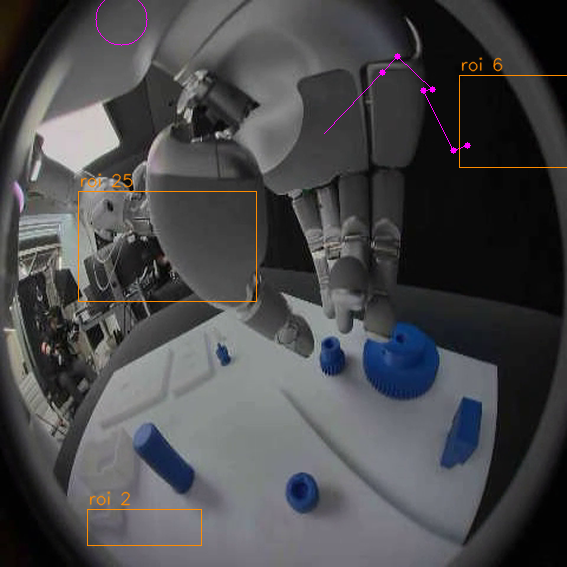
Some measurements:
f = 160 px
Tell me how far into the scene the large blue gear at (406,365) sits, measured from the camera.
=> 85mm
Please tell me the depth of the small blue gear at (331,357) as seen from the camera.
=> 112mm
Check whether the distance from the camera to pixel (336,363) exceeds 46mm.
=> yes
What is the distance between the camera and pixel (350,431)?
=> 78mm
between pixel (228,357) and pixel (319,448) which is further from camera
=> pixel (228,357)
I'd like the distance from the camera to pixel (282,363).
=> 150mm
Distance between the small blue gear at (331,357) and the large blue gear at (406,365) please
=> 56mm
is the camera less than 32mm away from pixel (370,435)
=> no
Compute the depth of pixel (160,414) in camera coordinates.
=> 110mm
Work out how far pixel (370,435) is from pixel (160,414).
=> 186mm
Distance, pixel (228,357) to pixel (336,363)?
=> 122mm
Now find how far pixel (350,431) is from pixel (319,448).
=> 24mm
